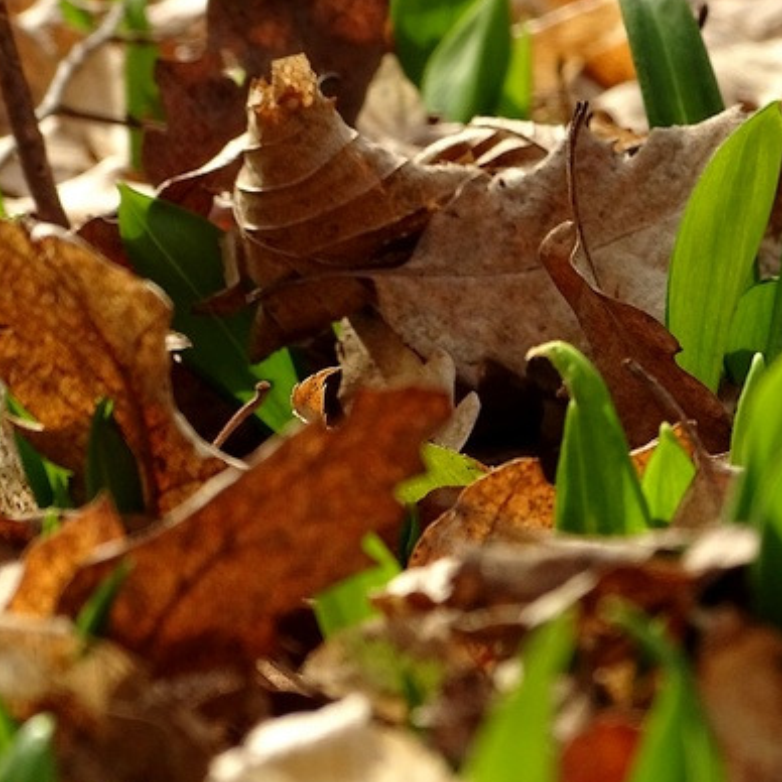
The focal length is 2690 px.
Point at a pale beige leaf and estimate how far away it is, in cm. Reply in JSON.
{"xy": [510, 224], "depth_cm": 42.9}
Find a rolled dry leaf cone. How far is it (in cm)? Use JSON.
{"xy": [321, 206], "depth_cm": 42.2}
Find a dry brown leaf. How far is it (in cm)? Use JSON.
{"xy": [263, 535], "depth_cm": 33.7}
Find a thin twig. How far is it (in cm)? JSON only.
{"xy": [61, 89], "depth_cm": 50.6}
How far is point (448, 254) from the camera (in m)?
0.428
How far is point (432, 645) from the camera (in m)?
0.325
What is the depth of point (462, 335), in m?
0.425
